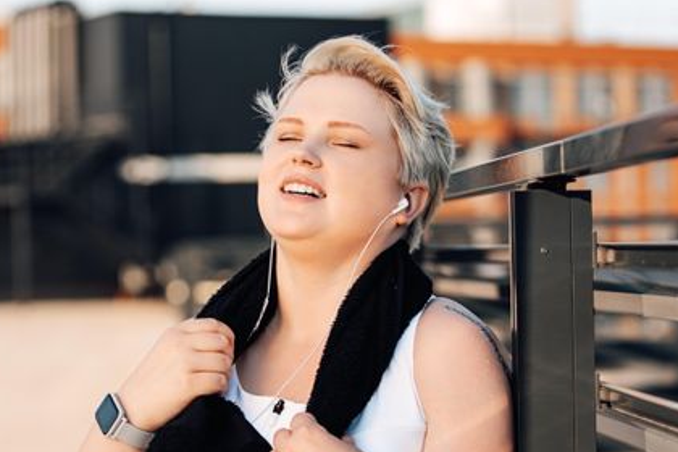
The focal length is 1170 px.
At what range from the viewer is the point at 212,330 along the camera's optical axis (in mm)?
1629

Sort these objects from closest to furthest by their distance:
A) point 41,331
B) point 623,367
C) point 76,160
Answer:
1. point 623,367
2. point 41,331
3. point 76,160

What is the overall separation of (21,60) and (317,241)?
2695cm

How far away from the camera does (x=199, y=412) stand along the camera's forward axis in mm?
1553

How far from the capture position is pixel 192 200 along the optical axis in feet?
84.9

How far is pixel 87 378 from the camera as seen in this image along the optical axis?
10.7 m

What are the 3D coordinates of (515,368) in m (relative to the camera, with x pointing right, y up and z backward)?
(0.23, -0.19, -1.52)

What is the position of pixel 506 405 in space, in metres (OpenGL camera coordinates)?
(0.22, -0.24, -1.54)

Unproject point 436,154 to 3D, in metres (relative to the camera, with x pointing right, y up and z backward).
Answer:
(0.15, 0.11, -1.80)

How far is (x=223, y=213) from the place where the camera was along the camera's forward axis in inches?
1031

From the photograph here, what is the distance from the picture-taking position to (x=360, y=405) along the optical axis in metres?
1.55

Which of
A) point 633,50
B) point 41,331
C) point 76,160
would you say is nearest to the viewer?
point 41,331

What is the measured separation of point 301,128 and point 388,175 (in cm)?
14

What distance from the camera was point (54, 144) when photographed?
81.0ft

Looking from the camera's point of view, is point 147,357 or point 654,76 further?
point 654,76

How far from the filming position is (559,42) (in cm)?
3972

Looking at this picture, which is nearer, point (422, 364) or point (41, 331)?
point (422, 364)

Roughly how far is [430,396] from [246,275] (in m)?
0.42

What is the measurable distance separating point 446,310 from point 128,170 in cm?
2441

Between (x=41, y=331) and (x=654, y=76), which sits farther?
(x=654, y=76)

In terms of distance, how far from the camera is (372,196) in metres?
1.68

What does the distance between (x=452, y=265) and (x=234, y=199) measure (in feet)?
77.2

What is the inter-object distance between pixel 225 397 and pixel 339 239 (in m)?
0.29
